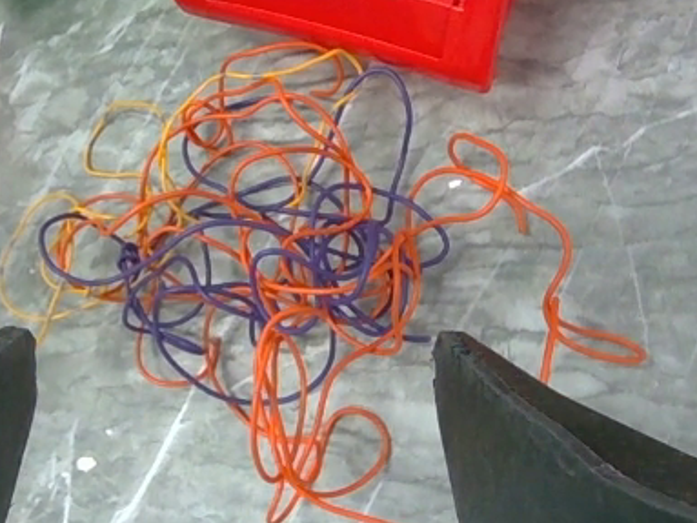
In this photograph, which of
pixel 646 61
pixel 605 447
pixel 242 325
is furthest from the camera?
pixel 242 325

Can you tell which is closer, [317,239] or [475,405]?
[475,405]

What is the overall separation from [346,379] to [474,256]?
60 mm

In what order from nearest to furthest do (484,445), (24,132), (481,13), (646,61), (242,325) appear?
(484,445) < (481,13) < (646,61) < (242,325) < (24,132)

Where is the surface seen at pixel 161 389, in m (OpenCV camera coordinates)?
(-0.071, 0.048, 0.291)

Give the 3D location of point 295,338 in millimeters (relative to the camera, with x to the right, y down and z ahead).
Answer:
(-19, 27, 280)

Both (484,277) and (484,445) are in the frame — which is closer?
(484,445)

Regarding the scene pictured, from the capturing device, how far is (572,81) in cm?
27.1

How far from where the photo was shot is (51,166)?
1.055 ft

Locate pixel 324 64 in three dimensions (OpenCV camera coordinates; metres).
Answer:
(-0.010, -0.074, 0.296)

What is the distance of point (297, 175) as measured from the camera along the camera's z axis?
0.290 metres

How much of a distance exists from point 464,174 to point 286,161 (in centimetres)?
6.5

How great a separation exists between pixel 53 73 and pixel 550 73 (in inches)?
8.03

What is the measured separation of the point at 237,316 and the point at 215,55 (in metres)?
0.105

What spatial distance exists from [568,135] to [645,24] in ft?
0.143

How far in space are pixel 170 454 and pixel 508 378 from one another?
19.7cm

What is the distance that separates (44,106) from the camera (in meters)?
0.328

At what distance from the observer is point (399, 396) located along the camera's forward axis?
268mm

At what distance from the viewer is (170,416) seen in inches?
11.33

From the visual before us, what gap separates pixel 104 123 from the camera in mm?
318

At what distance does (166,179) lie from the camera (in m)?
0.303

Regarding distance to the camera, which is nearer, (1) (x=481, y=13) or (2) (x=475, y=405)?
(2) (x=475, y=405)

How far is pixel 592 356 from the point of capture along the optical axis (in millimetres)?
254
